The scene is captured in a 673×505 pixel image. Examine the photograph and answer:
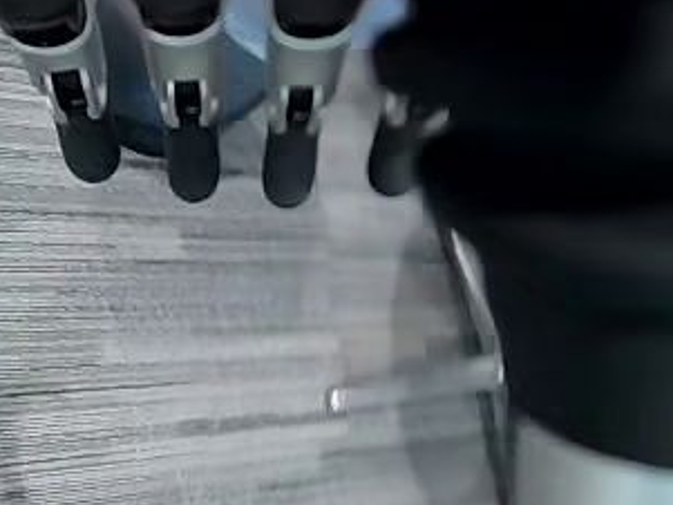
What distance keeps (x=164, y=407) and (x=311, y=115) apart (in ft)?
1.58

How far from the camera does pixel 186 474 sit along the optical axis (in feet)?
1.93

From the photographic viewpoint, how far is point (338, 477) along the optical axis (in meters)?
0.67

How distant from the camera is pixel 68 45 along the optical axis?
0.464 ft

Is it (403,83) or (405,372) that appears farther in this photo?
(405,372)

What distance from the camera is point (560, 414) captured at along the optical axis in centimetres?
8.3

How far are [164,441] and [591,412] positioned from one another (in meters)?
0.55

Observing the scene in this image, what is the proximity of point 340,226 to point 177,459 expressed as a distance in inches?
11.29

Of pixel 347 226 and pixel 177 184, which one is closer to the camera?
pixel 177 184

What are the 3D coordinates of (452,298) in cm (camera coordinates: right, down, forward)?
(13.2, 5.3, 80.4)

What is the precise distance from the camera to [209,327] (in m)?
0.62

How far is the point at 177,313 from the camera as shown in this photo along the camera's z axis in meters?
0.61

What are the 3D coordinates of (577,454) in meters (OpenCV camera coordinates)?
(0.029, 0.025, 0.086)

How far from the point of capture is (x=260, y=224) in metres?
0.67

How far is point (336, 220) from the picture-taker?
0.73m

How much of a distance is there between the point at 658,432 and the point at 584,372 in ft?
0.04

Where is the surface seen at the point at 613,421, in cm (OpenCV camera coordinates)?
(3.1, 1.9, 8.0)

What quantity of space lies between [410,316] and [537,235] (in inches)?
27.31

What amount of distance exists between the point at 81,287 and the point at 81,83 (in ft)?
1.47

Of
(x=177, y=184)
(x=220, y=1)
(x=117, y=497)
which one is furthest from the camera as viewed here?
(x=117, y=497)

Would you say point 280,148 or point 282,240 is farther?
point 282,240

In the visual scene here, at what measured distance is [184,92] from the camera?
168 mm

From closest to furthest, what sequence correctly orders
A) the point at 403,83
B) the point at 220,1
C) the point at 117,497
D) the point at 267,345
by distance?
the point at 403,83 → the point at 220,1 → the point at 117,497 → the point at 267,345
